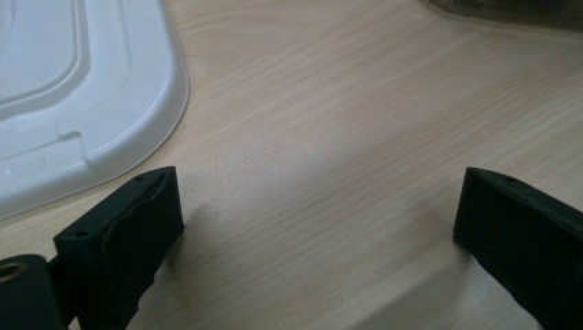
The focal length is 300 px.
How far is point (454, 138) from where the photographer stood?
0.116 metres

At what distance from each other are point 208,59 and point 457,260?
126 millimetres

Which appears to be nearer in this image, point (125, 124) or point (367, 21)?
point (125, 124)

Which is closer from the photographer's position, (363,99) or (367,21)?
(363,99)

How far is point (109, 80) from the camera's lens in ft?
0.390

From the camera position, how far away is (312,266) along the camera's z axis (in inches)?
3.76

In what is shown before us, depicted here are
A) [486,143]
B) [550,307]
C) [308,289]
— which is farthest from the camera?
[486,143]

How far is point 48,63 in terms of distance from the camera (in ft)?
0.393

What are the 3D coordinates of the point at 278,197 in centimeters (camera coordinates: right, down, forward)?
(-0.5, 1.1, 10.6)

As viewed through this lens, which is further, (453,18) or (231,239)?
(453,18)

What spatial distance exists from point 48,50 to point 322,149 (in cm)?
12.1

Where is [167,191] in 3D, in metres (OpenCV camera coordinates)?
(-0.033, 0.007, 0.079)

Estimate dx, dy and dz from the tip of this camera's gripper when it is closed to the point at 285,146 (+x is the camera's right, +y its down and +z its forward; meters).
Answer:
(-0.012, -0.015, 0.001)

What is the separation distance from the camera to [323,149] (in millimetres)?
114

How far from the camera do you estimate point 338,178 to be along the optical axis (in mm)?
109

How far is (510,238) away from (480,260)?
0.013m

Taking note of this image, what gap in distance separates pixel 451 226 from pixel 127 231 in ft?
0.319

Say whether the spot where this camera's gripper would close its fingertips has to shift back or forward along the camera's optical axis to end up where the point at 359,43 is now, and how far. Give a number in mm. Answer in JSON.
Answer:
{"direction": "forward", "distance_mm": 25}

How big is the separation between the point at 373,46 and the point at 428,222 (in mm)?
83

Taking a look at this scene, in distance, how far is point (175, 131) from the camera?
11.8 cm

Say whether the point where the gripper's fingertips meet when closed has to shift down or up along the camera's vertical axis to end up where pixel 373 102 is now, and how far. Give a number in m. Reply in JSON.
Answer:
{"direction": "up", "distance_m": 0.033}

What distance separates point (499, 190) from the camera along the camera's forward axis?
7.2cm

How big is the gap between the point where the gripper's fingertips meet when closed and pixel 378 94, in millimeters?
47

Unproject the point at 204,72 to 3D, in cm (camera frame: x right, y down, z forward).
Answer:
(-3.9, -4.1, 13.1)

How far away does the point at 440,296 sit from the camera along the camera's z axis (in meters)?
0.091

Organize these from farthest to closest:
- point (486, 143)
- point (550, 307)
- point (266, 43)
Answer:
point (266, 43) → point (486, 143) → point (550, 307)

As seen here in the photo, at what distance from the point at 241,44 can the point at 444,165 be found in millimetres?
102
